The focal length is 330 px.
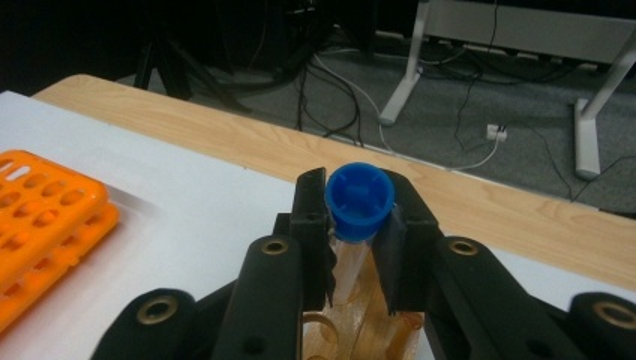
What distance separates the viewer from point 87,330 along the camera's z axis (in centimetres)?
23.1

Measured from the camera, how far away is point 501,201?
1.074ft

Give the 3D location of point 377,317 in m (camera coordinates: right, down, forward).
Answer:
(0.040, 0.092, 0.218)

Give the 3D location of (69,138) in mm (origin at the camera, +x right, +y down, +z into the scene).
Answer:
(-292, -48, 381)

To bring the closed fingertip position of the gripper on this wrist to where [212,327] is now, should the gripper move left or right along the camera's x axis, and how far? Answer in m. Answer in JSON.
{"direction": "left", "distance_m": 0.029}

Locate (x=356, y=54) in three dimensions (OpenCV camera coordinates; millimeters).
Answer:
(222, -710, 1857)

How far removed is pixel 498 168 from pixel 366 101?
64.2cm

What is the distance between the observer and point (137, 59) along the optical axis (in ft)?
4.654

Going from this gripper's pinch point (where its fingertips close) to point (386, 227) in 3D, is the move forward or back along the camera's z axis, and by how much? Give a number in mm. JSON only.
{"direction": "back", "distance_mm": 29}

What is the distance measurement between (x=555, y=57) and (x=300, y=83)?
1355 millimetres

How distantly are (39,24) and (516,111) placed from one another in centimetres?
185.0

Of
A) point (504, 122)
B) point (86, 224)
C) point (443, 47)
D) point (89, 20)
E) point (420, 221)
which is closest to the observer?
point (420, 221)

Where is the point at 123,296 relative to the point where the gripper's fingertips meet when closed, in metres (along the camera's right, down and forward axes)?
(-0.157, 0.083, 0.135)

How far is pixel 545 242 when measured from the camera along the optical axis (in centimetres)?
29.4

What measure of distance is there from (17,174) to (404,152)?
118.8cm

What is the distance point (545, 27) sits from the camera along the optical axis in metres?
1.240

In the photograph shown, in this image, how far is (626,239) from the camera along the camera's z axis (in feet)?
0.966

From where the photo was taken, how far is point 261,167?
14.59 inches

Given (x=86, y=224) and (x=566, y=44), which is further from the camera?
(x=566, y=44)

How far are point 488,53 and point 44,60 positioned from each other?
2042 millimetres

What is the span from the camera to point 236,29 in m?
1.383

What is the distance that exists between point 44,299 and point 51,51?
1217 millimetres

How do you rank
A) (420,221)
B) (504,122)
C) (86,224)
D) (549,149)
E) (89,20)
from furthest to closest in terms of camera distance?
(504,122) → (549,149) → (89,20) → (86,224) → (420,221)

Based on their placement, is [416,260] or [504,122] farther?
[504,122]

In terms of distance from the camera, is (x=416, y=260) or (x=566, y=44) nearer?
(x=416, y=260)

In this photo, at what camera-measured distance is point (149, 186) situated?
326 millimetres

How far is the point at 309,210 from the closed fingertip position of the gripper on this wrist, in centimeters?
3.5
